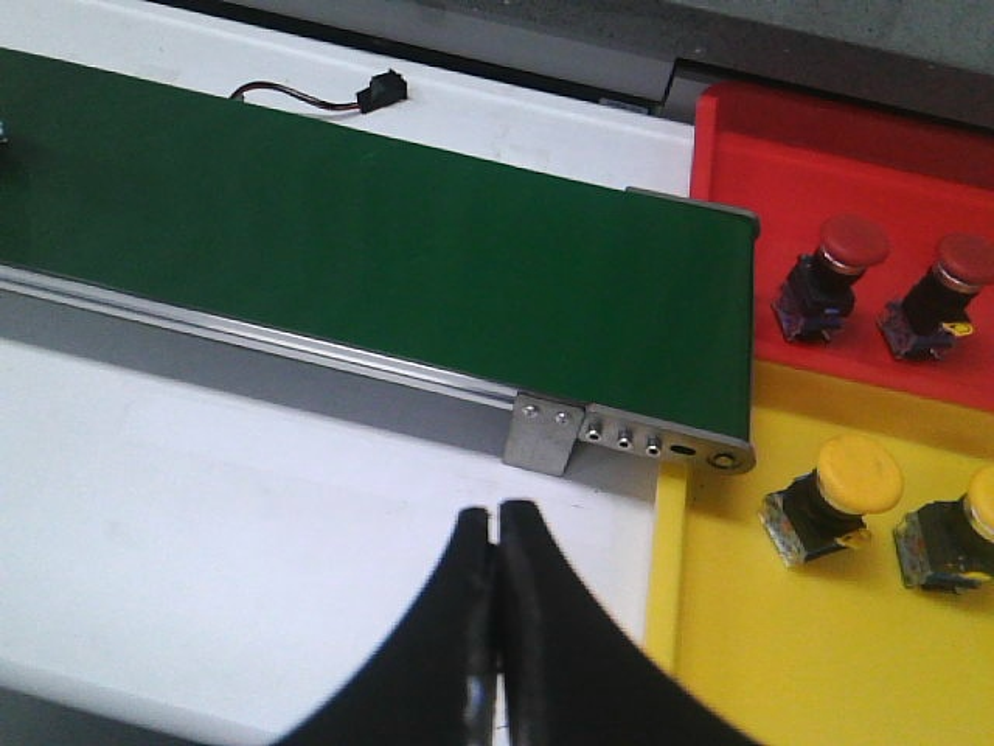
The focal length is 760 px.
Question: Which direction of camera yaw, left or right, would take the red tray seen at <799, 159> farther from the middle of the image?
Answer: Left

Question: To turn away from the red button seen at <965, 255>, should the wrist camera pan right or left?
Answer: Left

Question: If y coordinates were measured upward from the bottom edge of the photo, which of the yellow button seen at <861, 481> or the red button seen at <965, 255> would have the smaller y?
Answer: The yellow button

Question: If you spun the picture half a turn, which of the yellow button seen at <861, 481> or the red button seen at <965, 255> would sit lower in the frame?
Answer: The red button

